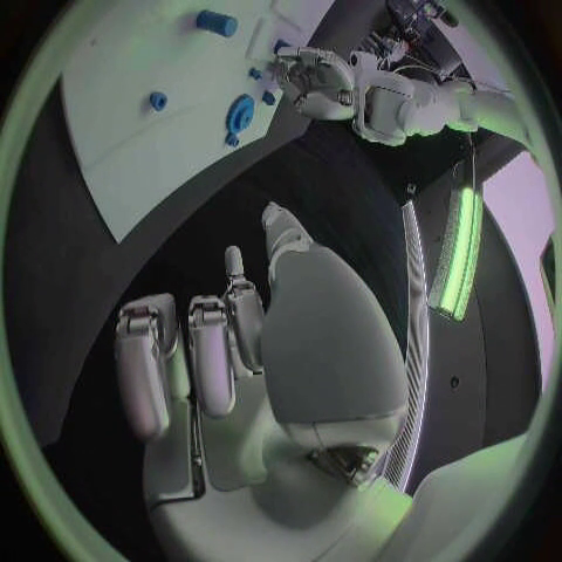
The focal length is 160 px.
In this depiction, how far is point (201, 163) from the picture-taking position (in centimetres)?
23.4

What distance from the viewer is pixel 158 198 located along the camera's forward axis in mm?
190

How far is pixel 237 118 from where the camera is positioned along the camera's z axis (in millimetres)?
209

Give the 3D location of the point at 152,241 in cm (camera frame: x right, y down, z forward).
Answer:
(-23.6, -5.9, 24.4)

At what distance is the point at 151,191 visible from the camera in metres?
0.17

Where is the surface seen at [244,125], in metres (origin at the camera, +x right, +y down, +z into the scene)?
(-0.058, -0.221, 0.228)

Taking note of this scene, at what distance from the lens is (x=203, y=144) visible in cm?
20.2

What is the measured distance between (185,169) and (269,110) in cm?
23.3

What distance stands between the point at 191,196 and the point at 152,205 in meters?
0.11

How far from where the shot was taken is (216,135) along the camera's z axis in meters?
0.21

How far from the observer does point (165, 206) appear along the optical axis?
0.23 metres

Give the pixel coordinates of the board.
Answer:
(129,152)

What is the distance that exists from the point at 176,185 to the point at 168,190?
17 mm

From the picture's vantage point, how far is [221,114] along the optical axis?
0.18 m
